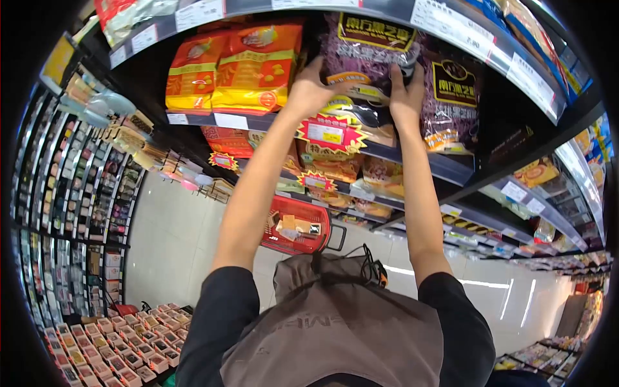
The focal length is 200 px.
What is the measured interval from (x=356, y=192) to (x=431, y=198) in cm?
40.6

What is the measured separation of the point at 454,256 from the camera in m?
1.345

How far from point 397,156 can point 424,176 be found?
0.101 m

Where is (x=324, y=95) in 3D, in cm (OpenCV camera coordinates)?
(1.6, -18.9, 30.1)

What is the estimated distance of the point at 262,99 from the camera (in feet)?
1.206

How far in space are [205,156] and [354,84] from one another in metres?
0.692

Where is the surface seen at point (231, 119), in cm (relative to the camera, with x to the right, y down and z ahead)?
(-20.7, -21.3, 42.3)

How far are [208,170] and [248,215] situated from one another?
721 mm

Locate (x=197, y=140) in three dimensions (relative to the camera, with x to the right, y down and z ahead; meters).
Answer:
(-0.450, -0.252, 0.634)

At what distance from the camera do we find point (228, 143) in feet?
2.311

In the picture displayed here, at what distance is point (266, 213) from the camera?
1.054ft

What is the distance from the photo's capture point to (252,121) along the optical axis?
419 mm

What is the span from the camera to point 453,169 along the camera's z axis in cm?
35.5

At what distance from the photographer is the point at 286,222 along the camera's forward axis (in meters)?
1.465

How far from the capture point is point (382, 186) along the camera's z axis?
25.32 inches

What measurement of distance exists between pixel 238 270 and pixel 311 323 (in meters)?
0.132

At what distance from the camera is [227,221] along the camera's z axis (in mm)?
289

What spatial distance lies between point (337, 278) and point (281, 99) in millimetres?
429
